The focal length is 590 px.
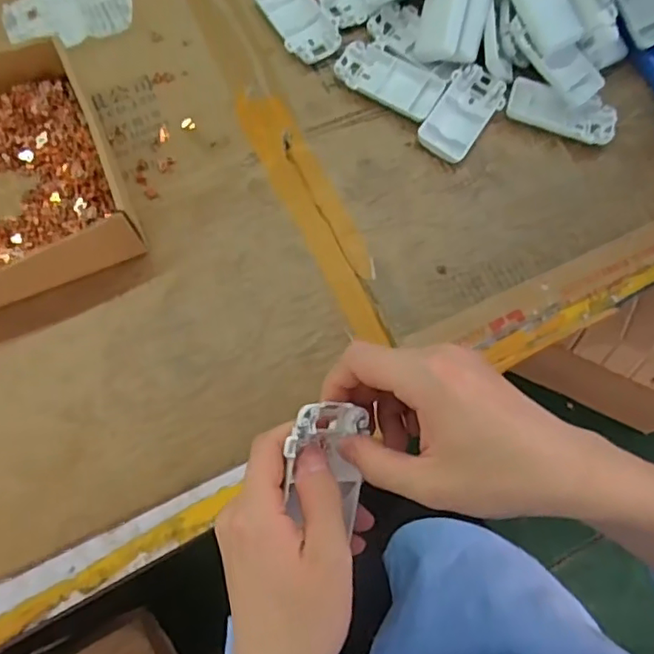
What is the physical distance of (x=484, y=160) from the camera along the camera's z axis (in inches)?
19.84

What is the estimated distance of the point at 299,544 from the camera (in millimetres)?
290

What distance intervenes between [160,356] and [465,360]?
26.1 cm

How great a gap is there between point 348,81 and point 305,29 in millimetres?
72

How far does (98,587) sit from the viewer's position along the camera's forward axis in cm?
42.1

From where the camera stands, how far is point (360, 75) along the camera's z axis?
0.523 metres

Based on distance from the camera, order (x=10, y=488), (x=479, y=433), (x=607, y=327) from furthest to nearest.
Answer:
(x=607, y=327), (x=10, y=488), (x=479, y=433)

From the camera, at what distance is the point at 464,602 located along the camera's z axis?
18.32 inches

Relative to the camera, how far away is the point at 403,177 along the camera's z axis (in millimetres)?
504

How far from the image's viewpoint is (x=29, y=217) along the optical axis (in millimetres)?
470

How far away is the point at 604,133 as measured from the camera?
19.69 inches

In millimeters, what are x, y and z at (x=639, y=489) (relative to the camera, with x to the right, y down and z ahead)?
(154, 80, 289)

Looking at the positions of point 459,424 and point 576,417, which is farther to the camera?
point 576,417

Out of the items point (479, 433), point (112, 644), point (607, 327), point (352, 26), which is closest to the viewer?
point (479, 433)

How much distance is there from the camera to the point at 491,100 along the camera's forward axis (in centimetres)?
51.5

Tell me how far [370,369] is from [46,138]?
36.5 cm

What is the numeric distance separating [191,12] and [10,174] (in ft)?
0.726

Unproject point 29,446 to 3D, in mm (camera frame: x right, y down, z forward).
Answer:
(-222, 89, 438)

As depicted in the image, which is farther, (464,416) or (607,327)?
(607,327)

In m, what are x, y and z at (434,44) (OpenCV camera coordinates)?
(0.093, -0.243, 0.504)

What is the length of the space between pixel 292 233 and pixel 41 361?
0.728ft

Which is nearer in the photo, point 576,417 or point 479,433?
point 479,433

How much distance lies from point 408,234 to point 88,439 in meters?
0.300
